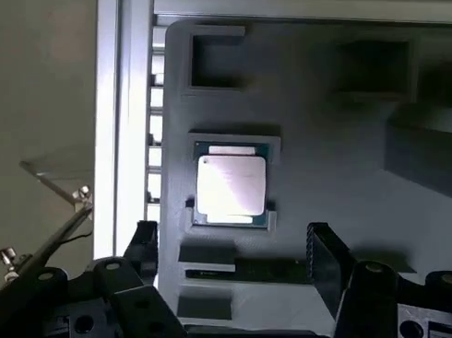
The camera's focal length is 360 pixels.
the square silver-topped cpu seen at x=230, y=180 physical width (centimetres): 4.1
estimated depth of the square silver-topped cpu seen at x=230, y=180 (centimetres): 22.0
